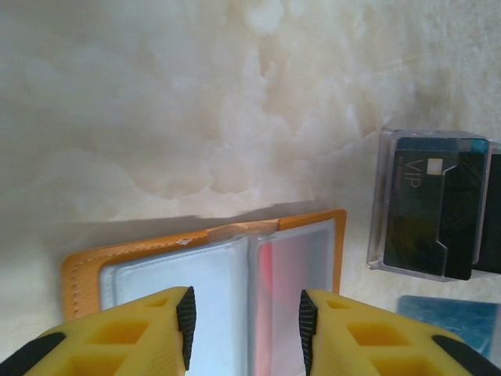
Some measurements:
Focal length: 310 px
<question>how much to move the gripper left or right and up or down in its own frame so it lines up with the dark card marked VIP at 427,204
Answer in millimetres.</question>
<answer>It's 125 millimetres right and 30 millimetres down.</answer>
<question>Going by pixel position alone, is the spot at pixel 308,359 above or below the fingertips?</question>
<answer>In the shot, the spot at pixel 308,359 is below the fingertips.</answer>
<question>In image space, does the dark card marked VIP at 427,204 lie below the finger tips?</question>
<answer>No.</answer>
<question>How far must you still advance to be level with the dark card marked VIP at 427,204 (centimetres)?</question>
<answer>Around 11.9 centimetres to go.</answer>
